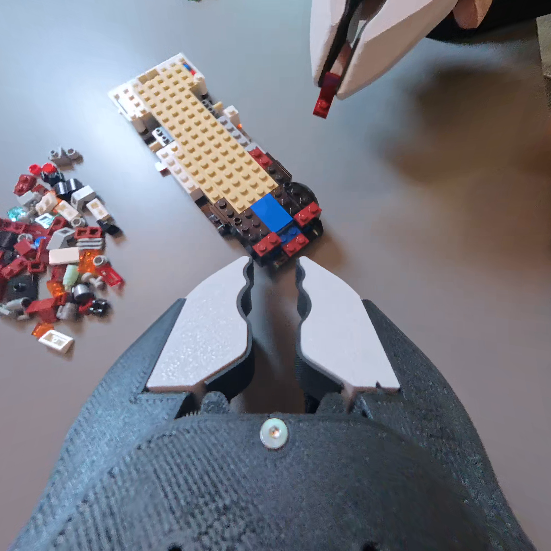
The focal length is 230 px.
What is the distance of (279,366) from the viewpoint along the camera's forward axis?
141 mm

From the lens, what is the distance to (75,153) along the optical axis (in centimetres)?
17.4

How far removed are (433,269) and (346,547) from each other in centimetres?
16.0

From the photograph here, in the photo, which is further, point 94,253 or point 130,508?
point 94,253

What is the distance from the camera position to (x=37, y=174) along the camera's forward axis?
0.567ft

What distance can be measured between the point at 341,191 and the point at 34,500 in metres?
0.26

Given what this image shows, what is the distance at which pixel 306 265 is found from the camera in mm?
116

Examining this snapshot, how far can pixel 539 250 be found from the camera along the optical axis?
0.520 feet

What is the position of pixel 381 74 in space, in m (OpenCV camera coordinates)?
(0.051, -0.097, 0.112)

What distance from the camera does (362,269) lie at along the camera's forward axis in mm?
156

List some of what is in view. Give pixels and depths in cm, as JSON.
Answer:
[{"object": "grey table", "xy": [417, 238], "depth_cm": 16.1}, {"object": "brick model", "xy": [214, 155], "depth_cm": 15.6}, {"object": "small dark red brick", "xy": [325, 95], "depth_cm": 12.1}]

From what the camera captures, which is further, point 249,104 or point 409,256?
point 249,104

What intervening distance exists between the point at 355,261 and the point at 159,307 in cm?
13.4

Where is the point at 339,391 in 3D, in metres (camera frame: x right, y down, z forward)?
(0.018, 0.032, 0.065)

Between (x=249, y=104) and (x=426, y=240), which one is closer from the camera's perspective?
(x=426, y=240)

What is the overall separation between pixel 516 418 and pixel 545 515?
0.04 m

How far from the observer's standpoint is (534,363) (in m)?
0.14

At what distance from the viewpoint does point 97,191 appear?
171mm
